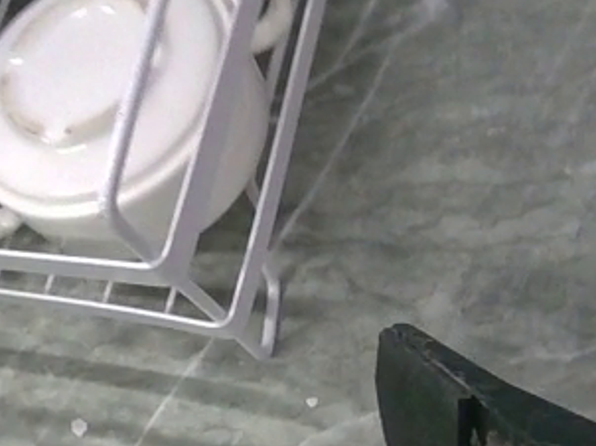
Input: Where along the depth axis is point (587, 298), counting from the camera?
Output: About 28.2 centimeters from the camera.
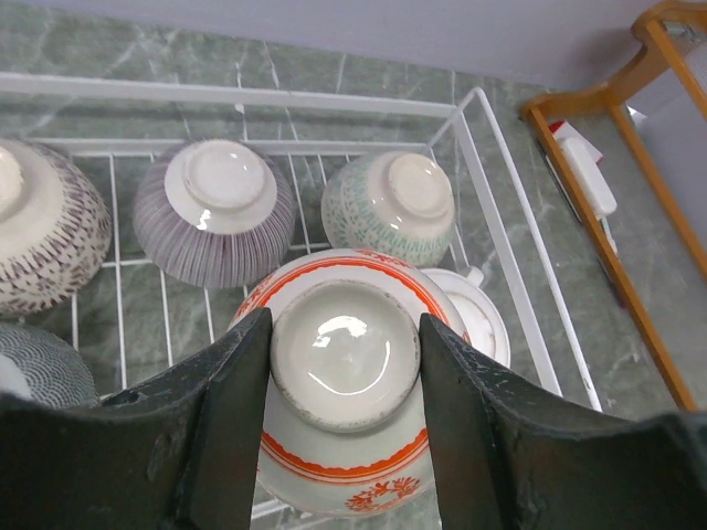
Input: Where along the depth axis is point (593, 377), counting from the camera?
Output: About 44.7 centimeters from the camera.
